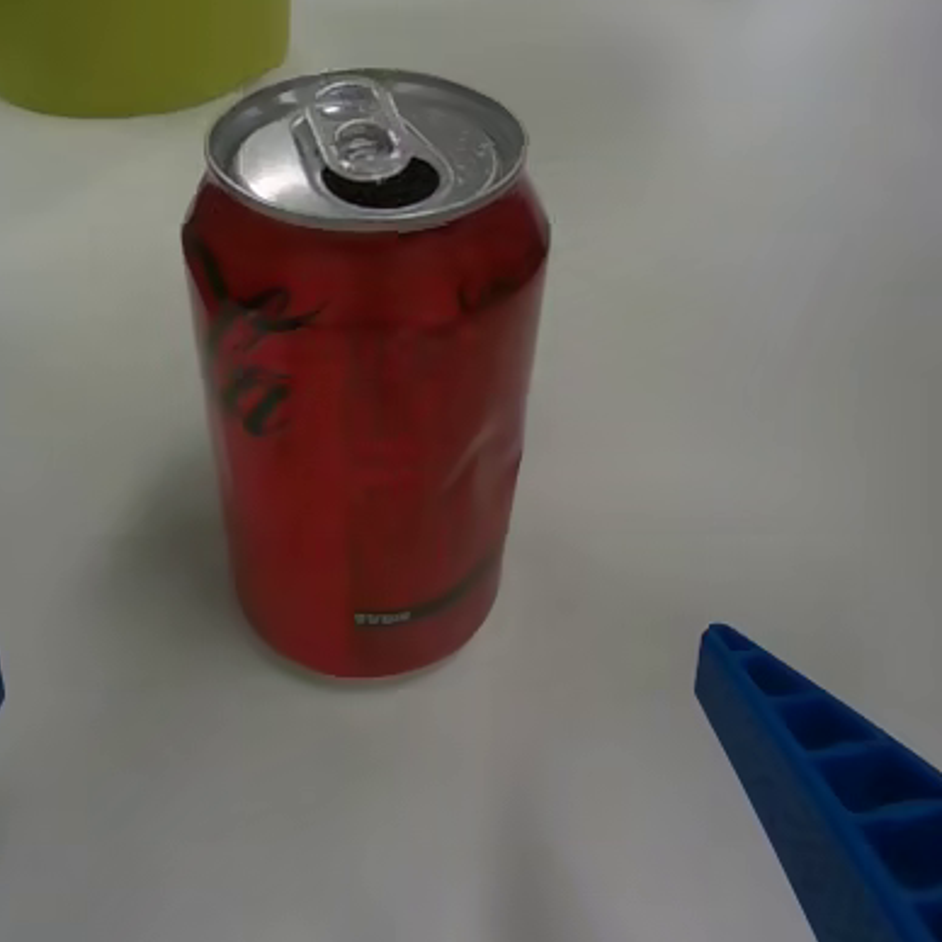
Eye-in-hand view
Q: Tell me the width of the can at (367, 377) in the real world.
a. 6 centimeters b. 9 centimeters
A: a
Q: Give the true size of the can at (367, 377) along its longest axis.
a. 13 centimeters b. 20 centimeters c. 9 centimeters d. 31 centimeters
A: a
Q: Give me the depth of the can at (367, 377).
a. 8 centimeters b. 4 centimeters c. 16 centimeters
A: c
